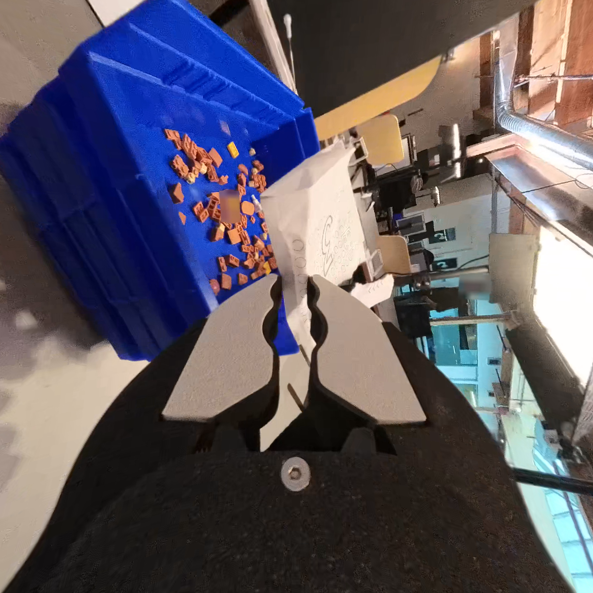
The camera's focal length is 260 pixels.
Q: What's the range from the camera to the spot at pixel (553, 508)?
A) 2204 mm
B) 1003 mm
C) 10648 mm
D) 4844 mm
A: D)
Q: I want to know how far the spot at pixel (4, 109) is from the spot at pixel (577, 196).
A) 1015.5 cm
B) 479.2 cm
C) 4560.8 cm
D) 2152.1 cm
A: B)
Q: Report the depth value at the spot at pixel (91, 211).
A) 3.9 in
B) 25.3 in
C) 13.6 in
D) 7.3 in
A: D)
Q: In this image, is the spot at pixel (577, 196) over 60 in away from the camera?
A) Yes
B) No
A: A)
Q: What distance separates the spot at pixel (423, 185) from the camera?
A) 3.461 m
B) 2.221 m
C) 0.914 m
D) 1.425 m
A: A)
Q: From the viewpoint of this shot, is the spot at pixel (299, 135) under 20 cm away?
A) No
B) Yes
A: A)
